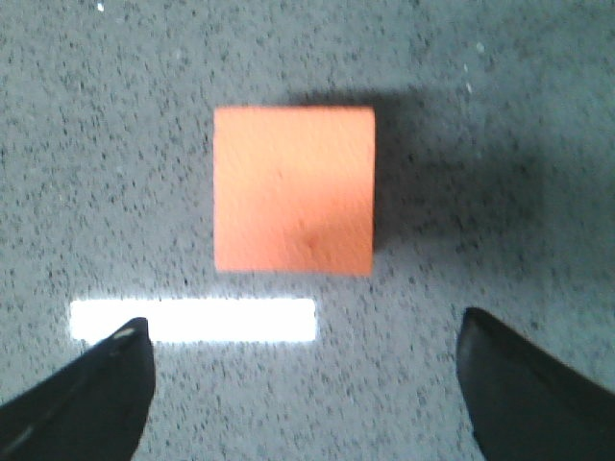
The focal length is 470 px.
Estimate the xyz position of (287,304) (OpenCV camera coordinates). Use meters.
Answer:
(-0.008, 0.043, 0.239)

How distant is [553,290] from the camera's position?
225mm

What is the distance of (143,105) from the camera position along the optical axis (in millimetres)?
244

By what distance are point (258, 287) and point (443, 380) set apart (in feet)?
0.33

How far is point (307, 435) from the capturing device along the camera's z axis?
9.43 inches

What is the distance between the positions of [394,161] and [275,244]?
8.6 cm

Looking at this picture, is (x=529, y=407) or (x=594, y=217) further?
(x=594, y=217)

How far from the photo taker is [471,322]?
105 mm

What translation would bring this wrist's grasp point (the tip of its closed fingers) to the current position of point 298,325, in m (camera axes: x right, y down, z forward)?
(-0.006, 0.021, 0.122)

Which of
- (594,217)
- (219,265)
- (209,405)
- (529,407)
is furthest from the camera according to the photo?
(209,405)

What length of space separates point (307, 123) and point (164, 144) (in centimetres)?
10.0

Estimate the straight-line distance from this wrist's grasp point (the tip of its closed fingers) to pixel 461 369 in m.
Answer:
0.03

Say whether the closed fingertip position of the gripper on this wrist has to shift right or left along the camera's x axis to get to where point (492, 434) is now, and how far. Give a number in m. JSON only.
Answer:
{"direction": "right", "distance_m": 0.035}

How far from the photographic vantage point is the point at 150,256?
24.6 cm

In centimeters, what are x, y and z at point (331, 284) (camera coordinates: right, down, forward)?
(1.3, 3.3, 23.7)

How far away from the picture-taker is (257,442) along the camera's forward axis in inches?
9.55

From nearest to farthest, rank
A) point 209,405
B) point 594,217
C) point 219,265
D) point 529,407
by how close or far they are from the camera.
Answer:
point 529,407, point 219,265, point 594,217, point 209,405

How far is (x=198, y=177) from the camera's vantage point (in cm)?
24.3

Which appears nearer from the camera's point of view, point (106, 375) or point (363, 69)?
point (106, 375)

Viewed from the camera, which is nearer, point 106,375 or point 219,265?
point 106,375

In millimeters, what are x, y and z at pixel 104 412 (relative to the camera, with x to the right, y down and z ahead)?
(-36, 35, 87)

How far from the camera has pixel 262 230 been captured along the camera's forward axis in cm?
17.8

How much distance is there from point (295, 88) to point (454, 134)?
0.264 feet

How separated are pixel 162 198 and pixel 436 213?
138 millimetres

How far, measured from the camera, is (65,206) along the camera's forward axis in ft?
0.82

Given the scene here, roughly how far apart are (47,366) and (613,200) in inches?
11.60

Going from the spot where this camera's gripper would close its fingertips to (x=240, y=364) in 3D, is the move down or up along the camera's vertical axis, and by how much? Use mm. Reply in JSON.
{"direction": "down", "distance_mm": 42}
